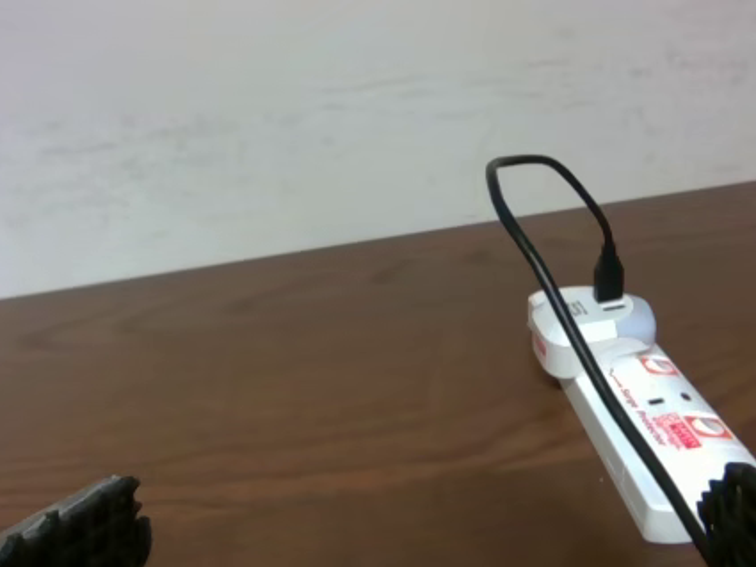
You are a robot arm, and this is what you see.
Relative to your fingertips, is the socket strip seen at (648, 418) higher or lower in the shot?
higher
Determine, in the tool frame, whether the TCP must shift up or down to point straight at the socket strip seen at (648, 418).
down
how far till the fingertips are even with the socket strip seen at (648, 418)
0.18 m
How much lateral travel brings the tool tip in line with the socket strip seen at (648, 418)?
0.12 m to the right
